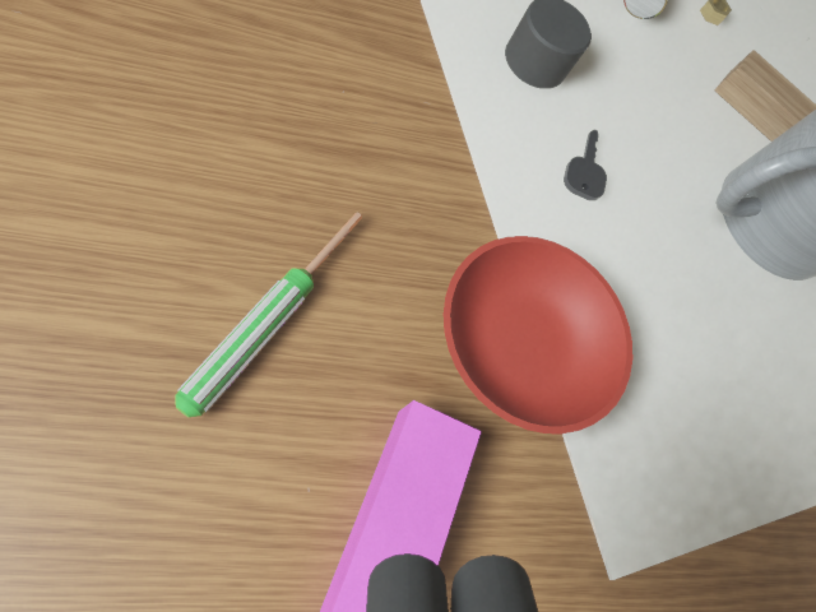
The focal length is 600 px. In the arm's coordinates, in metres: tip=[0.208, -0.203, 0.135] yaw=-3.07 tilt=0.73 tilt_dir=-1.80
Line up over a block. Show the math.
Block: pixel (406, 500)
Going straight down, the gripper lands at: (324, 566)
Error right in the image ~ 0.025 m
Error up in the image ~ 0.023 m
Image right, in the arm's axes = (cos(yaw), sin(yaw)) = (cos(-3.07), sin(-3.07)) = (-0.997, -0.072)
Image up, in the arm's axes = (-sin(yaw), cos(yaw)) = (0.072, -0.997)
Move = error right * image right + error up * image up = 0.025 * (-0.997, -0.072) + 0.023 * (0.072, -0.997) = (-0.023, -0.025) m
New position = tip + move = (0.208, -0.203) + (-0.023, -0.025) = (0.185, -0.228) m
Length of the move = sqrt((-0.023)**2 + (-0.025)**2) = 0.034 m
Lined up before moving (within 0.02 m)? 0.034 >= 0.02, so no
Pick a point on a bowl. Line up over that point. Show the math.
Bowl: pixel (538, 334)
Going straight down, the gripper lands at: (324, 566)
Error right in the image ~ 0.091 m
Error up in the image ~ 0.098 m
Image right, in the arm's axes = (cos(yaw), sin(yaw)) = (cos(-3.07), sin(-3.07)) = (-0.997, -0.072)
Image up, in the arm's axes = (-sin(yaw), cos(yaw)) = (0.072, -0.997)
Move = error right * image right + error up * image up = 0.091 * (-0.997, -0.072) + 0.098 * (0.072, -0.997) = (-0.084, -0.104) m
New position = tip + move = (0.208, -0.203) + (-0.084, -0.104) = (0.124, -0.307) m
Length of the move = sqrt((-0.084)**2 + (-0.104)**2) = 0.134 m
Lined up before moving (within 0.02 m)? 0.134 >= 0.02, so no
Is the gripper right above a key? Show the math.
Key: pixel (587, 172)
Going straight down, the gripper lands at: (324, 566)
Error right in the image ~ 0.126 m
Error up in the image ~ 0.192 m
Image right, in the arm's axes = (cos(yaw), sin(yaw)) = (cos(-3.07), sin(-3.07)) = (-0.997, -0.072)
Image up, in the arm's axes = (-sin(yaw), cos(yaw)) = (0.072, -0.997)
Move = error right * image right + error up * image up = 0.126 * (-0.997, -0.072) + 0.192 * (0.072, -0.997) = (-0.112, -0.200) m
New position = tip + move = (0.208, -0.203) + (-0.112, -0.200) = (0.096, -0.403) m
Length of the move = sqrt((-0.112)**2 + (-0.200)**2) = 0.229 m
Lined up (within 0.02 m)? 0.229 >= 0.02, so no
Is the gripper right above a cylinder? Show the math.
Cylinder: pixel (547, 42)
Going straight down, the gripper lands at: (324, 566)
Error right in the image ~ 0.094 m
Error up in the image ~ 0.248 m
Image right, in the arm's axes = (cos(yaw), sin(yaw)) = (cos(-3.07), sin(-3.07)) = (-0.997, -0.072)
Image up, in the arm's axes = (-sin(yaw), cos(yaw)) = (0.072, -0.997)
Move = error right * image right + error up * image up = 0.094 * (-0.997, -0.072) + 0.248 * (0.072, -0.997) = (-0.076, -0.254) m
New position = tip + move = (0.208, -0.203) + (-0.076, -0.254) = (0.132, -0.457) m
Length of the move = sqrt((-0.076)**2 + (-0.254)**2) = 0.265 m
Lined up (within 0.02 m)? 0.265 >= 0.02, so no
